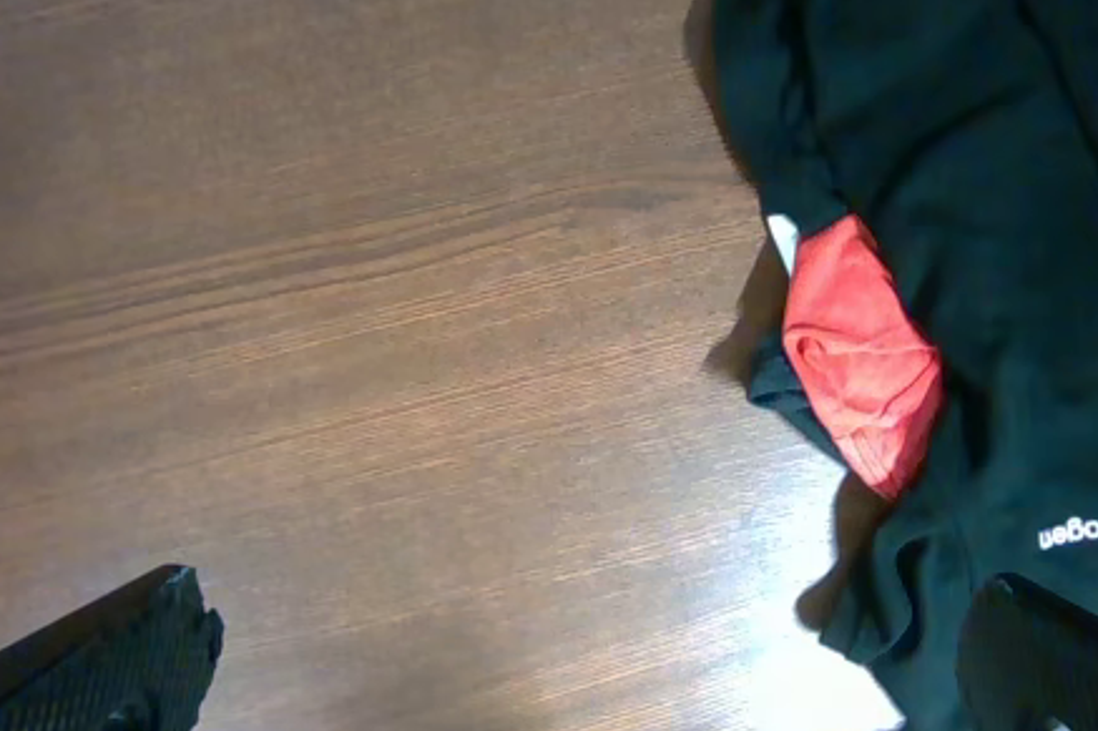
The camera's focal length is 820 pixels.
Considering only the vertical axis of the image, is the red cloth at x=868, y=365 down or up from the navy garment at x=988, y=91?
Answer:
down
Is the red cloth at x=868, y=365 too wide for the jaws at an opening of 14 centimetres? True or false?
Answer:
false
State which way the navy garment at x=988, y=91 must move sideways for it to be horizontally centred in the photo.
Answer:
left
